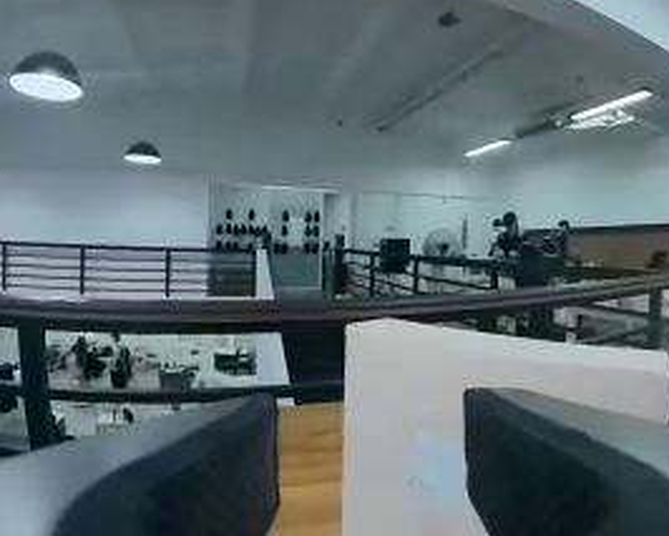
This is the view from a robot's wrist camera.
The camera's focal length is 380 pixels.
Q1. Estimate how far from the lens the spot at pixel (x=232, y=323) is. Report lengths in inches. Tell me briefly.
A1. 37.6in.

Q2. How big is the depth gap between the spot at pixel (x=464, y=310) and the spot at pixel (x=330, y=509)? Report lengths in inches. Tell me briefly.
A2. By about 22.8in.

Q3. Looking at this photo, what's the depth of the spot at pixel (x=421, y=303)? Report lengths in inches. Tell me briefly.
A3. The depth is 42.8in.

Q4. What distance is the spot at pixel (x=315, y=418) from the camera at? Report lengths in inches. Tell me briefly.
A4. Estimated at 32.7in.

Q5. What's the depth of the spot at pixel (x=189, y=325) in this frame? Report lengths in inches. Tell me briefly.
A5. About 36.7in.

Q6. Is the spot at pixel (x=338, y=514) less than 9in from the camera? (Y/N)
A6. N

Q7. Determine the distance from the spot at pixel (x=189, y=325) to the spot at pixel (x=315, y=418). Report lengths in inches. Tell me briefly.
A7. Estimated: 15.0in.

